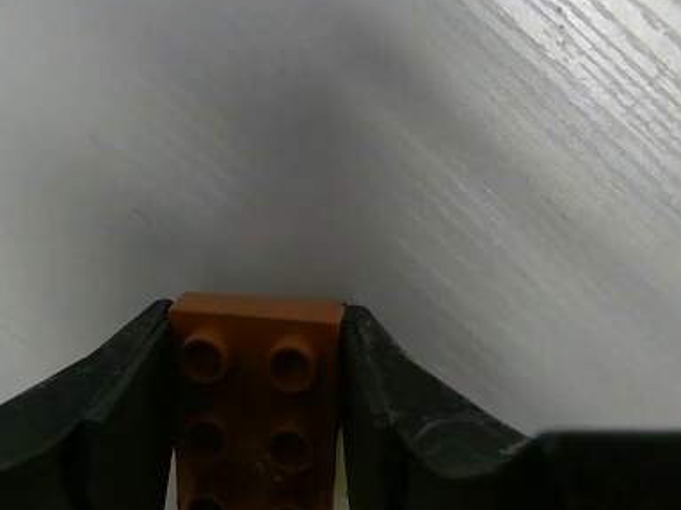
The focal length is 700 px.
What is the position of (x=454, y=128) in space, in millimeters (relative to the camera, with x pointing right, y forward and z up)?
(22, 136, 24)

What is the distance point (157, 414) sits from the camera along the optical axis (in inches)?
4.55

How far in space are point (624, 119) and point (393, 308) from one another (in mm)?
58

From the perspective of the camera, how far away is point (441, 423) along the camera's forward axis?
3.31 inches

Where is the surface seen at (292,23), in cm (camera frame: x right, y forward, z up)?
(-0.9, 13.3, 4.5)

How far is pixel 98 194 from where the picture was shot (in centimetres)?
14.9

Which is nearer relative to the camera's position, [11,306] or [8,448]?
[8,448]

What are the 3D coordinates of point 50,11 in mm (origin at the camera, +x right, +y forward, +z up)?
(-59, 137, 50)

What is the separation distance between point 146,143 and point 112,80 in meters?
0.014

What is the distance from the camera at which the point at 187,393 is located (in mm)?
130

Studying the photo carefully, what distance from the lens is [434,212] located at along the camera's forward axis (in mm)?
142

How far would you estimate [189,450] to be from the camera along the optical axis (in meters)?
0.132

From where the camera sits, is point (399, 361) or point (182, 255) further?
point (182, 255)

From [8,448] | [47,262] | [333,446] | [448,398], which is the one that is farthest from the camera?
[47,262]

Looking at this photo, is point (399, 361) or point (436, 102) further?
point (436, 102)

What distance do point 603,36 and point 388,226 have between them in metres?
0.053

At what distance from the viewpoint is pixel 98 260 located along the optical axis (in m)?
0.154

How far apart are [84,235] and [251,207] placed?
0.129 ft

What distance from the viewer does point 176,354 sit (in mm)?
128

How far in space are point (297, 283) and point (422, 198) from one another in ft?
0.105

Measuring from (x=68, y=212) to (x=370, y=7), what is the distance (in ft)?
0.257

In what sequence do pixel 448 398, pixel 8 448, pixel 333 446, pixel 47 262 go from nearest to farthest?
1. pixel 8 448
2. pixel 448 398
3. pixel 333 446
4. pixel 47 262

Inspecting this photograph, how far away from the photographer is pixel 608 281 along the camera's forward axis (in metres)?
0.143
